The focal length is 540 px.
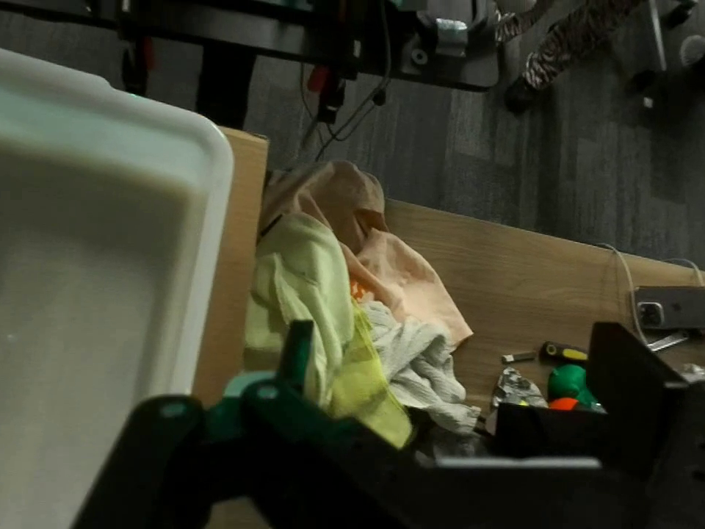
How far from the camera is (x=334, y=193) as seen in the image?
2.509 feet

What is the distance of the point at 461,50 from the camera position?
644 millimetres

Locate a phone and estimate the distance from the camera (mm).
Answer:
(674, 307), 941 mm

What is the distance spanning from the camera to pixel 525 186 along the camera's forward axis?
6.035 feet

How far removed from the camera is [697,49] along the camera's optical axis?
2.249 m

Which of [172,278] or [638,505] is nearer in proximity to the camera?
[638,505]

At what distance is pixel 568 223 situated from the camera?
6.109 ft

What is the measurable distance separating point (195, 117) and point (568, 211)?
1713 millimetres

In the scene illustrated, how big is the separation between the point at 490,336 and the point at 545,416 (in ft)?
0.482

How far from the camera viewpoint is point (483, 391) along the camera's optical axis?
0.820m

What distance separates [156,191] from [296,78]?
1.266 m

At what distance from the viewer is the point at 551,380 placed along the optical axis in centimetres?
85.4

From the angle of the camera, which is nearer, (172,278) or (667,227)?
(172,278)

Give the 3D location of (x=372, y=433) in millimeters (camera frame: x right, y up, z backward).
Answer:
(4, -30, -95)

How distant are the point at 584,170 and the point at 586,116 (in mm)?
220

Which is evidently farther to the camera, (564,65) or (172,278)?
(564,65)

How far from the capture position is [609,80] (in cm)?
206.1

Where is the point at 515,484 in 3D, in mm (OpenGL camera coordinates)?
(28, -37, -91)
